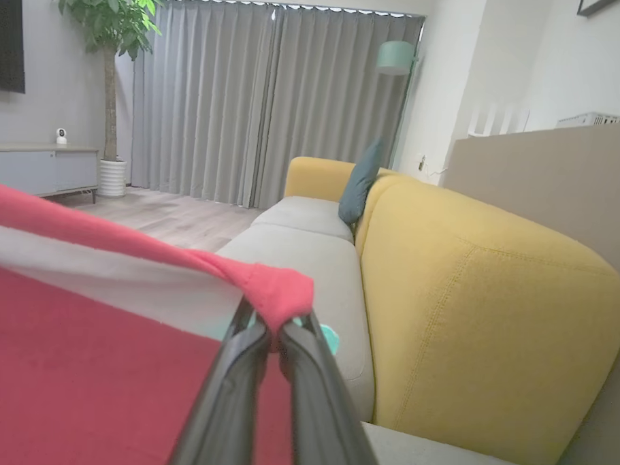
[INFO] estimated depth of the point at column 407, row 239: 0.81m
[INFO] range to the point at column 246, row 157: 3.74m
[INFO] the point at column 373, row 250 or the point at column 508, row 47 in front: the point at column 373, row 250
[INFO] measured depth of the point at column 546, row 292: 0.52m
